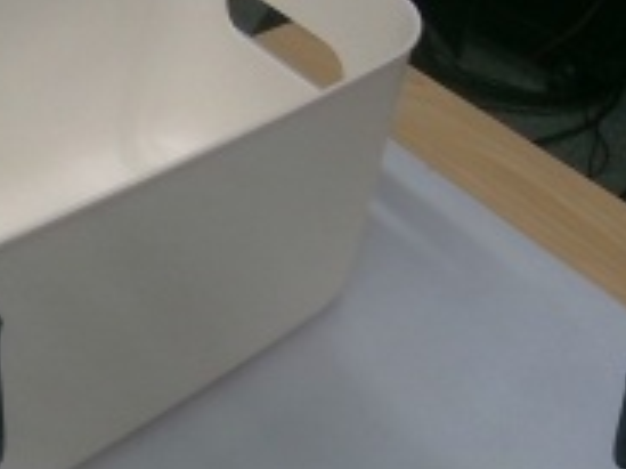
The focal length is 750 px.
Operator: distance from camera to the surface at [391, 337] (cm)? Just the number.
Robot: 35.9
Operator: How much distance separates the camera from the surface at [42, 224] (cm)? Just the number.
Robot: 18.5
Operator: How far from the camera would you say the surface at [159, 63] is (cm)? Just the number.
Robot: 40.4
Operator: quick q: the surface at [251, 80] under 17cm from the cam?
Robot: no
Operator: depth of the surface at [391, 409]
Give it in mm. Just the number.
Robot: 329
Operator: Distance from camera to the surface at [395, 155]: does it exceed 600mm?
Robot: no
